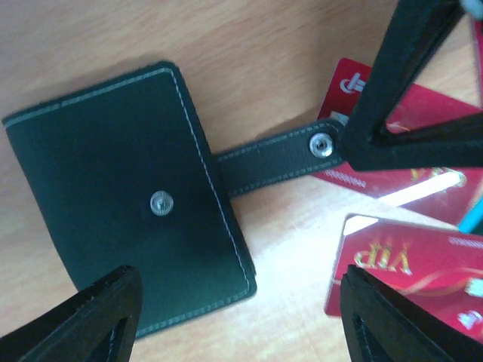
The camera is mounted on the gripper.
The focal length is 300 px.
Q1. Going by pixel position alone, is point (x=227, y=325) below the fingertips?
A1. Yes.

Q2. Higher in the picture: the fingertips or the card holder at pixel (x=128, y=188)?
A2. In the picture, the card holder at pixel (x=128, y=188) appears higher than the fingertips.

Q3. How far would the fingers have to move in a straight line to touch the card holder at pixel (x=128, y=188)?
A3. About 5.8 cm from the card holder at pixel (x=128, y=188).

